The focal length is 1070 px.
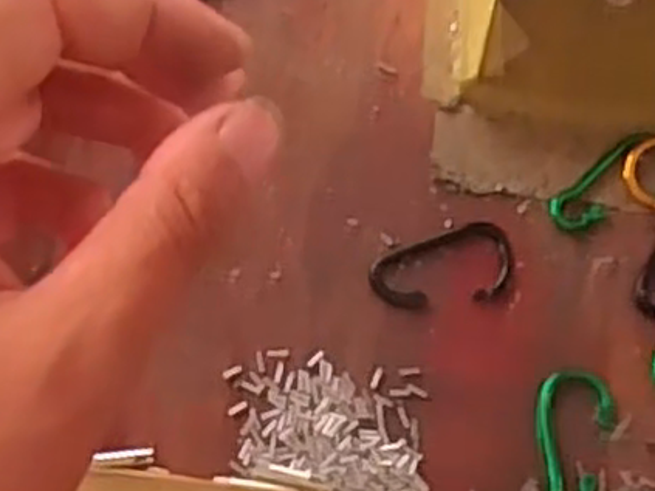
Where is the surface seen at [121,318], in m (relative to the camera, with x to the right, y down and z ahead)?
(-0.034, 0.012, 0.174)

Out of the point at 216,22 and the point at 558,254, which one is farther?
the point at 558,254

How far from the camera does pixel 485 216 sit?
0.333 m

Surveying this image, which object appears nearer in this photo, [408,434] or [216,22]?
[216,22]

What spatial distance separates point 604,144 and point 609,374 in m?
0.072

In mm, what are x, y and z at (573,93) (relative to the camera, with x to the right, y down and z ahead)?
(75, -46, 330)

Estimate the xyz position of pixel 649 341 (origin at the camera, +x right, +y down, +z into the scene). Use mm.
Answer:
(95, 28, 327)

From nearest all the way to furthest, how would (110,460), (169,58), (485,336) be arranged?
1. (169,58)
2. (110,460)
3. (485,336)

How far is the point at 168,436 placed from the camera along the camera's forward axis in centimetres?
30.1

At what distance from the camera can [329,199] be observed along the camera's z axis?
1.077ft

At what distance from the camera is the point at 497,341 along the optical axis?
322 millimetres

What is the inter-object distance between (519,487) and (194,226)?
0.165 m

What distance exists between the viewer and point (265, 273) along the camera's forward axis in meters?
0.318

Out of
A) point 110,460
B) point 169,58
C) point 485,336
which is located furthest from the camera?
point 485,336

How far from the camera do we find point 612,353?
0.326 meters

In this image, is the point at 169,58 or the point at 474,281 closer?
the point at 169,58

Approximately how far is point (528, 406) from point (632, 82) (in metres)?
0.103

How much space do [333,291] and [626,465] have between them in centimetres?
9.6

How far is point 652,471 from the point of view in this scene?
1.036 ft

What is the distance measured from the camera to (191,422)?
30.3cm

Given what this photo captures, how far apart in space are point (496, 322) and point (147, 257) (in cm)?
16.8

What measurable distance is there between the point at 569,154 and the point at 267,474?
13.7cm

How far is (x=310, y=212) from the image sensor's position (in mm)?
326
